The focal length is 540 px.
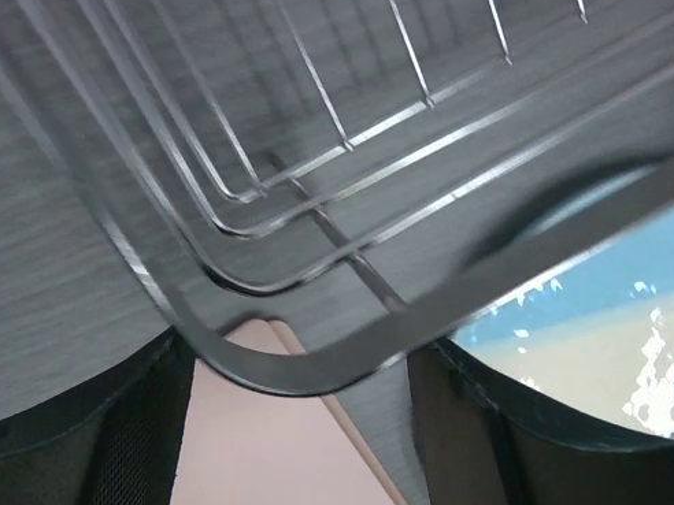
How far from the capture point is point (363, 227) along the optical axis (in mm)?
205

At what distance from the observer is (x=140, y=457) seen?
9.7 centimetres

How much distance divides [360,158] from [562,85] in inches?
3.32

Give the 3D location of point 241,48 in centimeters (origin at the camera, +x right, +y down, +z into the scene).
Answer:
(-3.1, -6.7, 17.6)

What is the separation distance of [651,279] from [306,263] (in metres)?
0.154

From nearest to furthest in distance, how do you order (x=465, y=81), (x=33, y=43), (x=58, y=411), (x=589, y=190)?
(x=58, y=411)
(x=33, y=43)
(x=465, y=81)
(x=589, y=190)

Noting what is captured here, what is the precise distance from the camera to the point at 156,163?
7.05 inches

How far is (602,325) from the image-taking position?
23.9 cm

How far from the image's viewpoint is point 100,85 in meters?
0.168

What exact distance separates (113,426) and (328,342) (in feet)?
0.443

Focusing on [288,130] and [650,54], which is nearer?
[288,130]

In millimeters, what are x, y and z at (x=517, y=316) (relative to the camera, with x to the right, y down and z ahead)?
(75, 27, 225)

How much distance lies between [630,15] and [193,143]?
171 mm

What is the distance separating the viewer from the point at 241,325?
0.200 m

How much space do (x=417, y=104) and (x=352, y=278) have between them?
0.069 m

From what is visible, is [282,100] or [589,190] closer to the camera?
[282,100]

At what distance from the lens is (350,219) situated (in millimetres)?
203

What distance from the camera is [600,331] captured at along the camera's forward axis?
0.788 feet

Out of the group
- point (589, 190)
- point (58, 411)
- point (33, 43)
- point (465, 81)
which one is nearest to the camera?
point (58, 411)

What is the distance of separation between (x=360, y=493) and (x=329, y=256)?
10.3 cm

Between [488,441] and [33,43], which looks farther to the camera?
[33,43]

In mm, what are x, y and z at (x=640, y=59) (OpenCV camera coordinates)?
(119, -76, 216)

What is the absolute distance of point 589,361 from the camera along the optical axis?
9.59 inches
